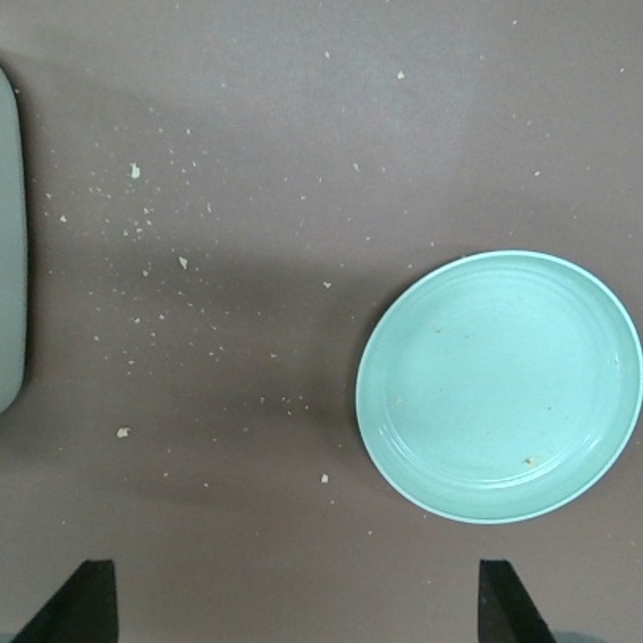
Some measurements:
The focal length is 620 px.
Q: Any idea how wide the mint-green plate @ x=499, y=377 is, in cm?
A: 19.8 centimeters
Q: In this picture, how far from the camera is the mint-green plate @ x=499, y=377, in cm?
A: 43.7 centimeters
